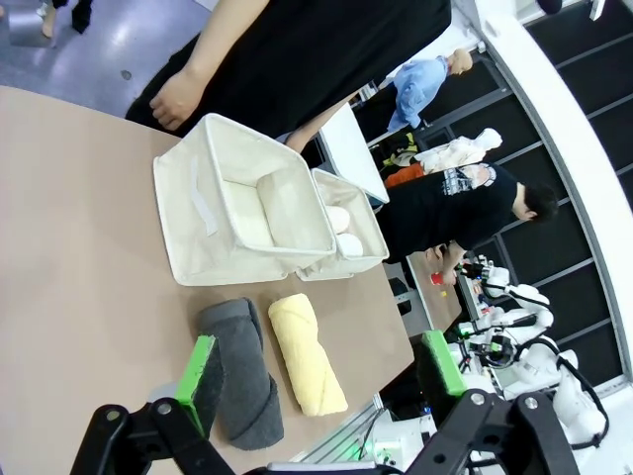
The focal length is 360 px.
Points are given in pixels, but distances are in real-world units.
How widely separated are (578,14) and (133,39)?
6319 millimetres

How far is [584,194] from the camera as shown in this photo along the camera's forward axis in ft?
11.860

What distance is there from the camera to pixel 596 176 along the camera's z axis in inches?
139.88

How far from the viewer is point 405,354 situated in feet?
3.618

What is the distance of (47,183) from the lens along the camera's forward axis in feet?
1.158

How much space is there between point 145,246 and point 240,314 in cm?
16.2

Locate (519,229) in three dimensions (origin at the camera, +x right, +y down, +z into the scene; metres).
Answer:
(2.660, -0.185, 4.163)

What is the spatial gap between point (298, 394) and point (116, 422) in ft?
1.778

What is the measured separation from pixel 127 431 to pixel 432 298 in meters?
2.288

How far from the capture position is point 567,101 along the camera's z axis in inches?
152.76

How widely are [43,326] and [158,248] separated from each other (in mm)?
213

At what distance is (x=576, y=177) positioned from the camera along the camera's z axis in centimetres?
369.7

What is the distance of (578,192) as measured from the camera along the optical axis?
3671 mm

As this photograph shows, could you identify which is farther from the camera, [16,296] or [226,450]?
[226,450]

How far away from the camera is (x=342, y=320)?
84.2 cm

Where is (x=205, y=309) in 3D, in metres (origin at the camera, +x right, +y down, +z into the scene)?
(-0.150, 0.089, 0.464)

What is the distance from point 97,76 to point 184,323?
5.198 feet

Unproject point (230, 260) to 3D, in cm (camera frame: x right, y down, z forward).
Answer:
(-11.3, 2.3, 46.9)

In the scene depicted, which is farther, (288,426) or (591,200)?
(591,200)

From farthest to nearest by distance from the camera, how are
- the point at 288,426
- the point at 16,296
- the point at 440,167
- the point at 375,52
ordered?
the point at 440,167 → the point at 375,52 → the point at 288,426 → the point at 16,296

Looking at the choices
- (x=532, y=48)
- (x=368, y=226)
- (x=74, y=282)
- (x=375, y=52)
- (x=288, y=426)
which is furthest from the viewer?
(x=532, y=48)

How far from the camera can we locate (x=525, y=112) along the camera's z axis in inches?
167.82

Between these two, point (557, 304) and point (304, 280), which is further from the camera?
point (557, 304)
